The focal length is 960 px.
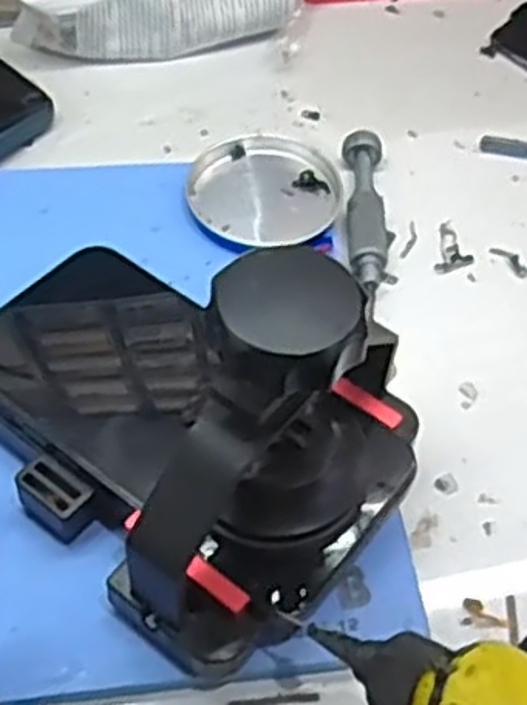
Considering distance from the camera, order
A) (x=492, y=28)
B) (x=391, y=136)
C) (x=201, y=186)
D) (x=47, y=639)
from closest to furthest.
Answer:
1. (x=47, y=639)
2. (x=201, y=186)
3. (x=391, y=136)
4. (x=492, y=28)

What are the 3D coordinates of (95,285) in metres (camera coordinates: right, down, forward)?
(-0.060, -0.024, 0.348)

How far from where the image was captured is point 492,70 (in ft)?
1.59

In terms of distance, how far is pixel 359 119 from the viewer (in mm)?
455

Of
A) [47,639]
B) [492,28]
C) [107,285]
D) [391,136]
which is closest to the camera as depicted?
[47,639]

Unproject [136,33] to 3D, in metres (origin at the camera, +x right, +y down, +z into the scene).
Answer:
(-0.061, -0.154, 0.459)

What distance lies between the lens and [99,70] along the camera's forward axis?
1.531ft

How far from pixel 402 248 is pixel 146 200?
110 millimetres

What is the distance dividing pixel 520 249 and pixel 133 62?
0.21 metres

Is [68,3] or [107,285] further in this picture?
[68,3]

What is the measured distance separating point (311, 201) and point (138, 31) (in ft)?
0.44

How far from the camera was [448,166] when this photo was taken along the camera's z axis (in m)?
0.44

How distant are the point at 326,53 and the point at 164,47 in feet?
0.27

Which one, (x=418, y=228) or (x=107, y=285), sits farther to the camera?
(x=418, y=228)

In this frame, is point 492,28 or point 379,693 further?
point 492,28

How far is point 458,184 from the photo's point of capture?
429 millimetres

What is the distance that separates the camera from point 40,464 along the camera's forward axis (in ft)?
1.00

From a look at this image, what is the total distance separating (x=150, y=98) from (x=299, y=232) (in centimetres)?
11.9

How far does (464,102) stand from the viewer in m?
0.47

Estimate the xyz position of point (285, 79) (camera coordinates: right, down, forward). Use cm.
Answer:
(1.1, -13.4, 46.6)

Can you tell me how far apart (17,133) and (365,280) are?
0.17m

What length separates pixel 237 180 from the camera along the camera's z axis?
0.41 meters

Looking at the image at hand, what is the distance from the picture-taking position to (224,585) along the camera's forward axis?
275mm
